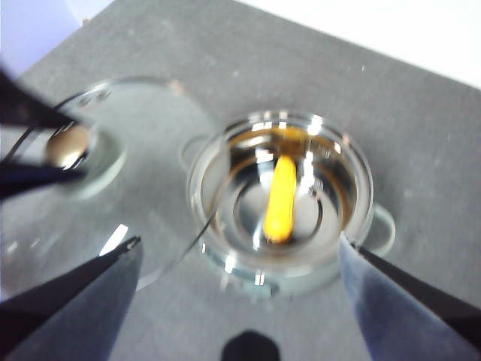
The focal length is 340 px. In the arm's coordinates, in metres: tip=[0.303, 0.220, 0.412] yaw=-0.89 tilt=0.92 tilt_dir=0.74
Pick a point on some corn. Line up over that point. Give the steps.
Corn: pixel (279, 199)
Going straight down, the gripper lands at: (264, 345)
Gap right in the image ≈ 0.027 m
Gap up in the image ≈ 0.174 m
Image right, in the arm's axes = (cos(yaw), sin(yaw)) = (cos(-0.89), sin(-0.89)) = (0.629, -0.777)
Image up, in the arm's axes = (-sin(yaw), cos(yaw)) = (0.777, 0.629)
Move = gap right × image right + gap up × image up = 0.027 × (0.629, -0.777) + 0.174 × (0.777, 0.629) = (0.152, 0.088) m
New position = tip + move = (0.303, 0.220) + (0.152, 0.088) = (0.455, 0.308) m
Length of the move = √(0.152² + 0.088²) = 0.176 m
Already lined up (within 0.02 m)? 0.176 ≥ 0.02, so no
